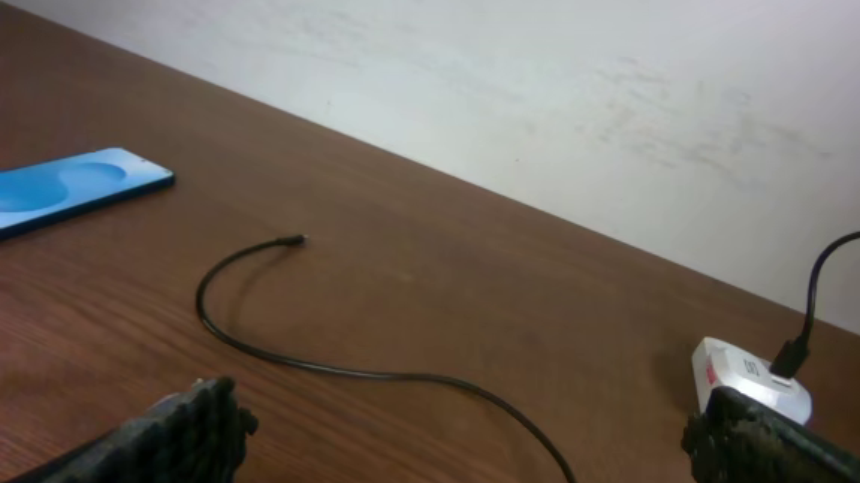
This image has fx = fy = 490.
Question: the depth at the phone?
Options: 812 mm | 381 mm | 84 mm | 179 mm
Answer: 381 mm

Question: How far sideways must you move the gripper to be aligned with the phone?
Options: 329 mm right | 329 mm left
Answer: 329 mm left

